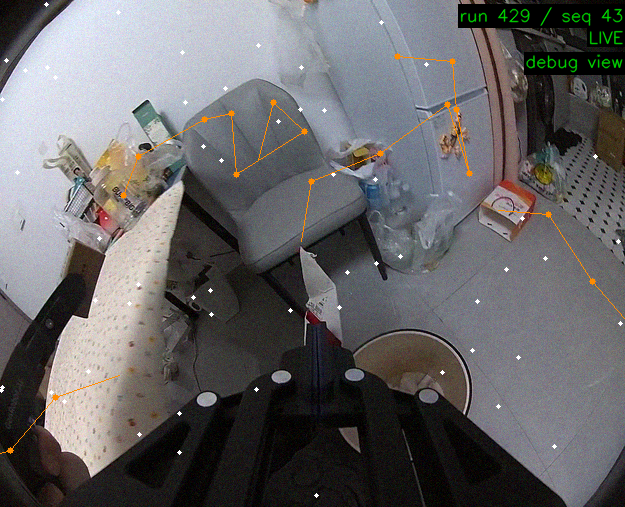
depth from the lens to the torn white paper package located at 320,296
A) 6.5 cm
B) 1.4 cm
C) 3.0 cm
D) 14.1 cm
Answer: D)
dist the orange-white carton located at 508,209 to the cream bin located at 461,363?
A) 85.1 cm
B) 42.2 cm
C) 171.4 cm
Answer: A)
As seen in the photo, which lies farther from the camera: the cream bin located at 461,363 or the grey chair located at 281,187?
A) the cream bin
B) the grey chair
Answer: B)
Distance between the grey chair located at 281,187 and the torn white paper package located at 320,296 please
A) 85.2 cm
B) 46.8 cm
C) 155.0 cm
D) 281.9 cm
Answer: A)
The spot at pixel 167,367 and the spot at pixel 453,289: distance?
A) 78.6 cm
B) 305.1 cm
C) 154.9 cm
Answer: C)
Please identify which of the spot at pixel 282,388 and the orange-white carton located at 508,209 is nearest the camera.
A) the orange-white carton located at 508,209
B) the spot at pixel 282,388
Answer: B)
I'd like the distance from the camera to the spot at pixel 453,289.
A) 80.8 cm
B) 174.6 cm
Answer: A)
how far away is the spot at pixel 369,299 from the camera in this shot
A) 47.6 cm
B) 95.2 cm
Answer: B)
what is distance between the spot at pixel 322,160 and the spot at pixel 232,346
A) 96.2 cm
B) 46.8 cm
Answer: A)
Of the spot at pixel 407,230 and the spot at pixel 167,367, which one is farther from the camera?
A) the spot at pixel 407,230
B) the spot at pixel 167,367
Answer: B)
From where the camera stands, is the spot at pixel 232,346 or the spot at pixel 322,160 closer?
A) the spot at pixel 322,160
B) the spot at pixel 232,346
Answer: A)
